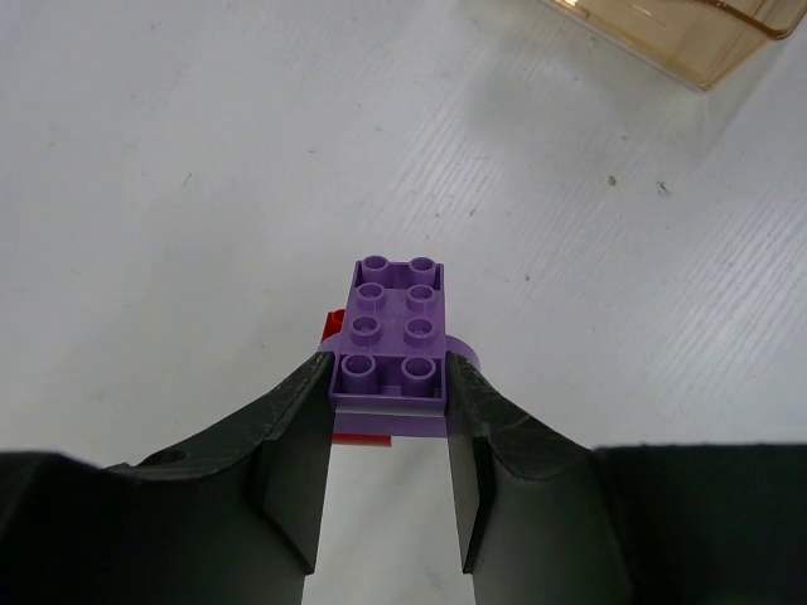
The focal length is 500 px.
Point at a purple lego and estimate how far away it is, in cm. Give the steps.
Position in the image: (392, 340)
Endpoints: (319, 347), (468, 347)
Apparent size = 468 - 319 = 149 px
Actual size ~ 4.7 cm
Depth = focal length * actual size / apparent size = 500 * 4.7 / 149 = 15.8 cm
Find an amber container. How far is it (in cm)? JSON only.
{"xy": [668, 32], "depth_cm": 26.5}
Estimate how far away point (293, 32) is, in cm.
29.5
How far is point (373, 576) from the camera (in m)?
0.295
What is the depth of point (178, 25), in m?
0.304
